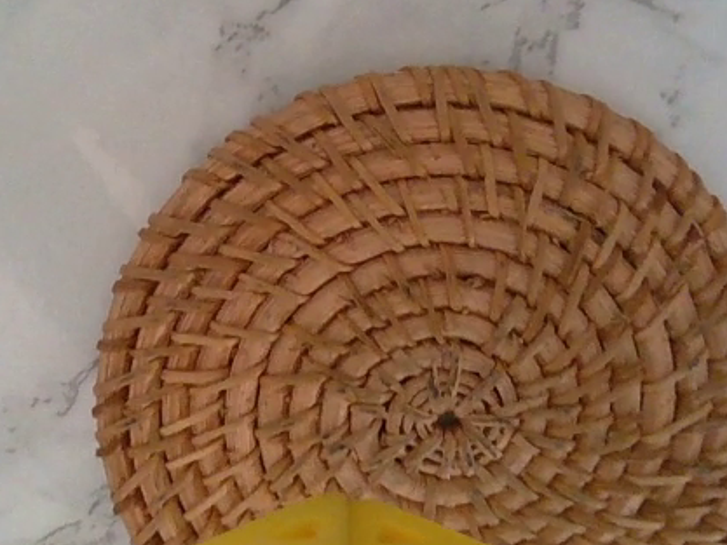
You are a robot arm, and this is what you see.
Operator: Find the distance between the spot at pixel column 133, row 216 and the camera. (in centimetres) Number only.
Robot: 10.5
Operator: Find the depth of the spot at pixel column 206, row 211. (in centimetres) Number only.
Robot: 10.2
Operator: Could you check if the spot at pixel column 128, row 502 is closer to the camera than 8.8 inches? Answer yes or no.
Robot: Yes.
